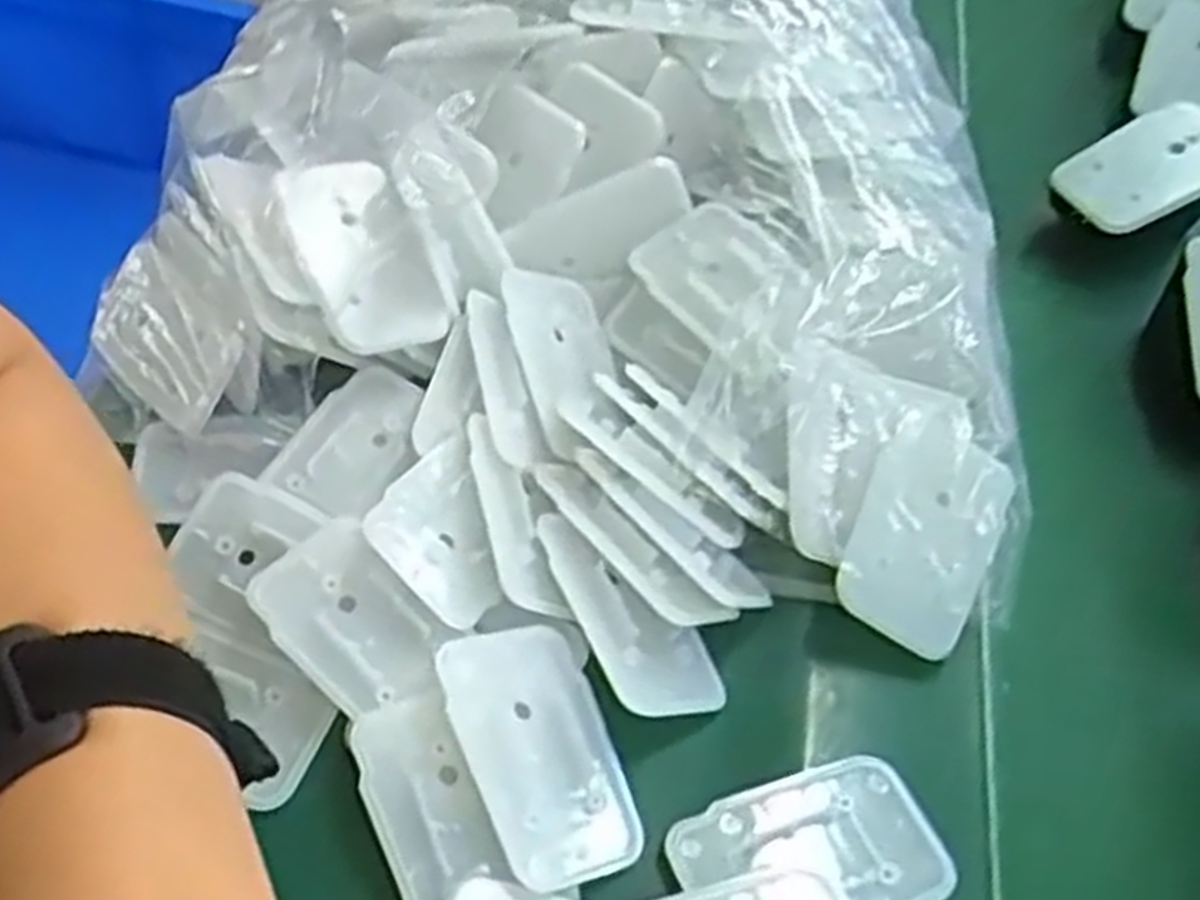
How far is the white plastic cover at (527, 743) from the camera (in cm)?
30.9
